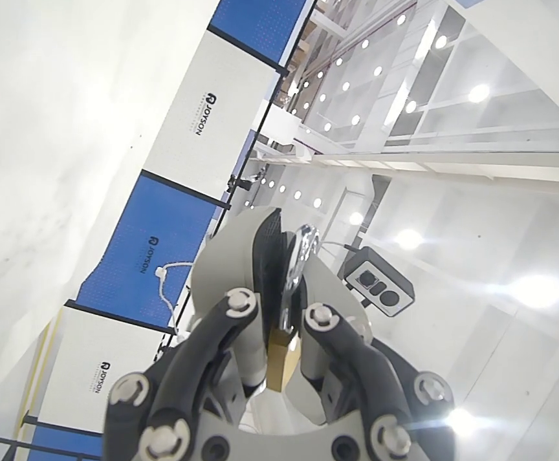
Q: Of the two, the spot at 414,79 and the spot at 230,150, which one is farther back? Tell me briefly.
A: Probably the spot at 414,79.
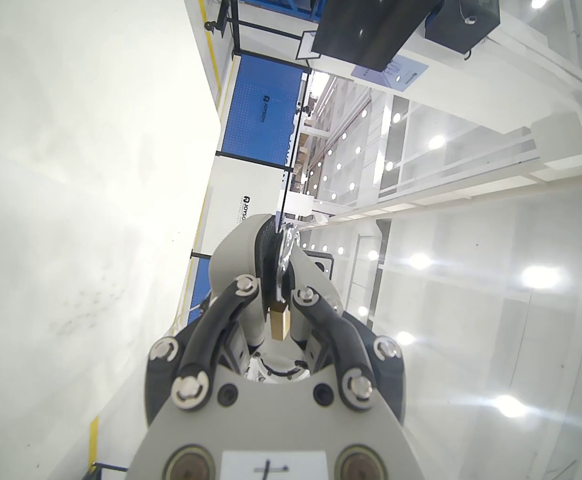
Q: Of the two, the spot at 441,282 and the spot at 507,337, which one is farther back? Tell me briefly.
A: Probably the spot at 441,282.
